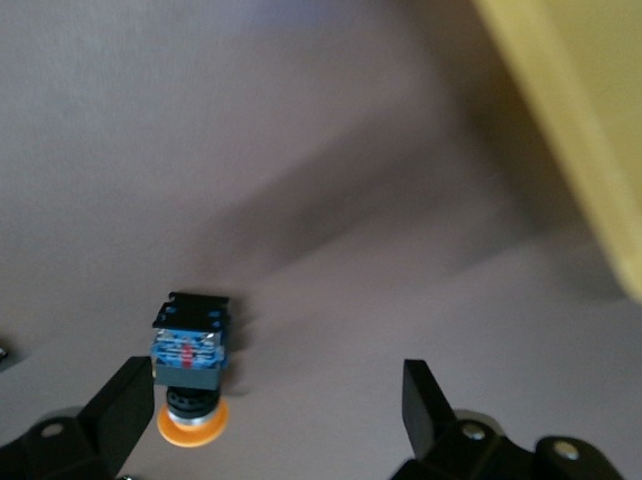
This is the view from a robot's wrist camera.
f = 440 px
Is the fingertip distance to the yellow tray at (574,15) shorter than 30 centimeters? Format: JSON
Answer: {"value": true}
